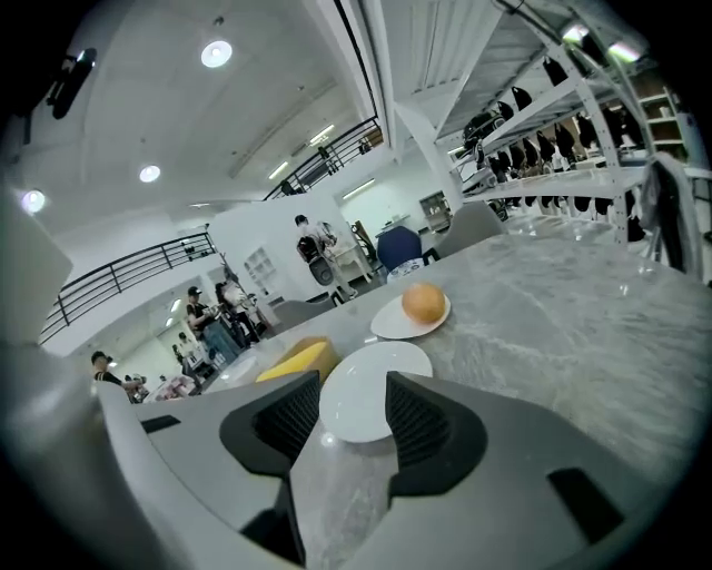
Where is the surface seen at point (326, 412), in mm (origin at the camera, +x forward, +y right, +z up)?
(190, -34, -158)

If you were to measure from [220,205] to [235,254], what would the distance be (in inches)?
91.82

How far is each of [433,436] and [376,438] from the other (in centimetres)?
11.8

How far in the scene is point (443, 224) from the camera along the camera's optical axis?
13.543 feet

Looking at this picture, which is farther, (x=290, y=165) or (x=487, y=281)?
(x=290, y=165)

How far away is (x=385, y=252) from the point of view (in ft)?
5.096

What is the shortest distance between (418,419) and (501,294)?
27.1cm

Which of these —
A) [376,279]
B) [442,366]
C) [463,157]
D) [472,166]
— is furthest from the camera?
[376,279]

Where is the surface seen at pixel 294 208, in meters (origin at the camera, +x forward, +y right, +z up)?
(3.243, -1.231, 1.722)

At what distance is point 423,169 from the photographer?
3765mm

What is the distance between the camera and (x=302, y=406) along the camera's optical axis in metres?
0.084

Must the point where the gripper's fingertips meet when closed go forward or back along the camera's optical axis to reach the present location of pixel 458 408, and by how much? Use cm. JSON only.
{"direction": "back", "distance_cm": 5.2}

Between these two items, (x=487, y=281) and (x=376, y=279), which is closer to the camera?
(x=487, y=281)

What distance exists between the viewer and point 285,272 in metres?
3.686

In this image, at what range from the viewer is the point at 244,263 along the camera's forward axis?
12.308 ft

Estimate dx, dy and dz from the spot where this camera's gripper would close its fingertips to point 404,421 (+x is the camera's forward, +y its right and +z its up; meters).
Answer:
(-0.028, 0.036, -0.021)

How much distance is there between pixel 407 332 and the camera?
0.268m

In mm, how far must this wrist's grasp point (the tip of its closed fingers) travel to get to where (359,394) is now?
128

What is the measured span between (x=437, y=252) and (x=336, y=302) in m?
0.805

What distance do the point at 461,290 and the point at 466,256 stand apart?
0.187m

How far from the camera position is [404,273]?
1427mm

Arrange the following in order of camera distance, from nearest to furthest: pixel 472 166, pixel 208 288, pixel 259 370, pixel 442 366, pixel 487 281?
1. pixel 442 366
2. pixel 487 281
3. pixel 259 370
4. pixel 472 166
5. pixel 208 288

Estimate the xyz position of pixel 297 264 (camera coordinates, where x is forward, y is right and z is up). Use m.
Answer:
(3.578, -1.211, 0.571)

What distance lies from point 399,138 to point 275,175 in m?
3.821

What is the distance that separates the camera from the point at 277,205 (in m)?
3.254

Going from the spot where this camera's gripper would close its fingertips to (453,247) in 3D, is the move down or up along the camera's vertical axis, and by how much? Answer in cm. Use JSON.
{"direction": "up", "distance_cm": 32.2}

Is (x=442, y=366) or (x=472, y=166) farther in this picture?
(x=472, y=166)
